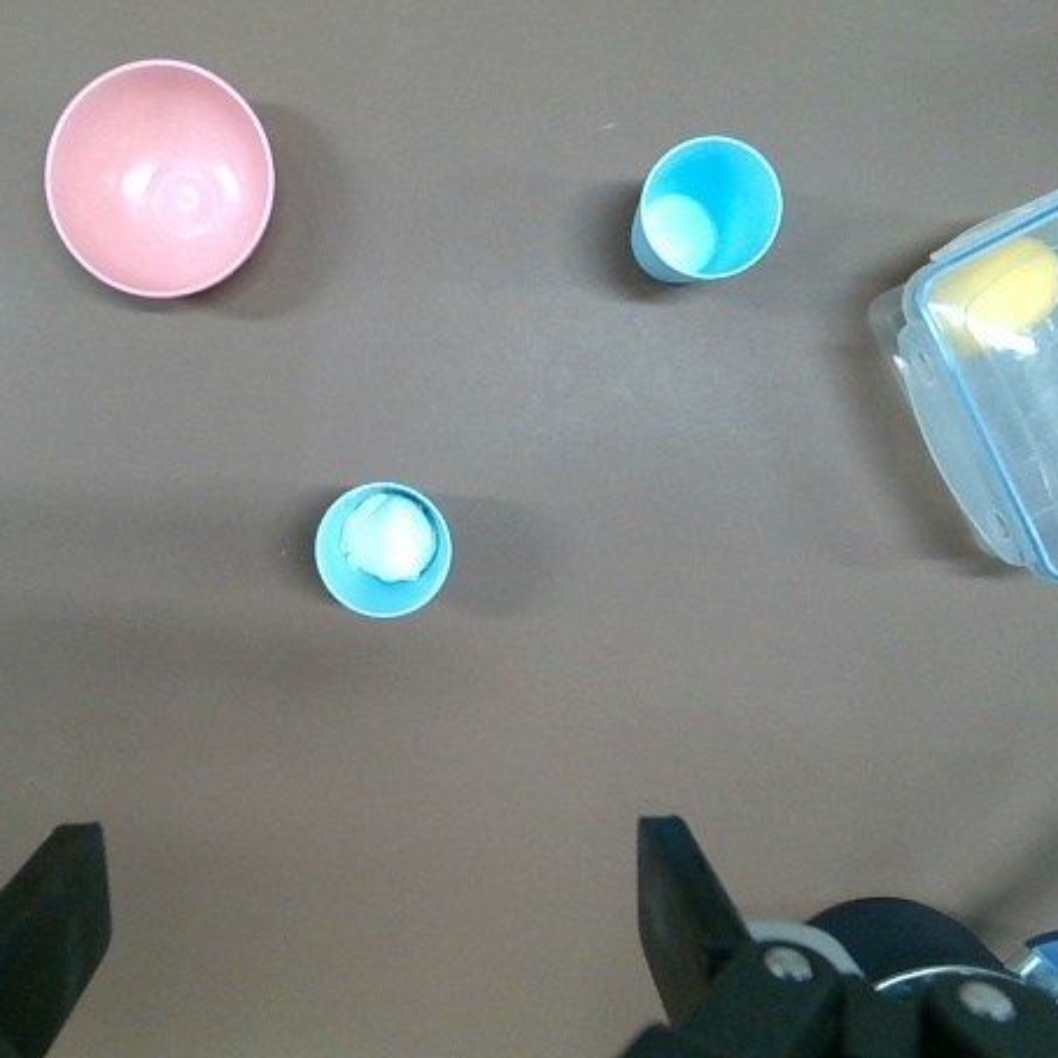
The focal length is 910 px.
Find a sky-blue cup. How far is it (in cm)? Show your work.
Position in the image: (704, 224)
Edge pixels: (707, 138), (707, 278)
Apparent size = 278 - 138 = 140 px
Actual size ≈ 8.6 cm
Depth = focal length · actual size / apparent size = 910 · 8.6 / 140 = 55.9 cm
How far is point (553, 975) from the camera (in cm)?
61.4
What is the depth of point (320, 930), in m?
0.615
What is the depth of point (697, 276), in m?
0.506
